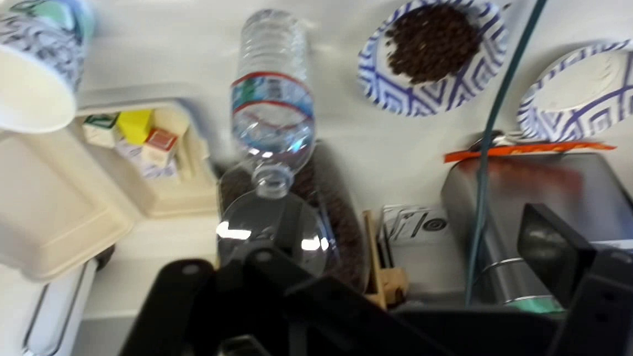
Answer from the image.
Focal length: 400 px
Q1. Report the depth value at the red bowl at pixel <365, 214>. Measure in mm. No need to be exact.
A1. The camera can't see the red bowl from here.

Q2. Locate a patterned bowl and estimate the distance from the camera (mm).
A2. <406, 99>, 449 millimeters

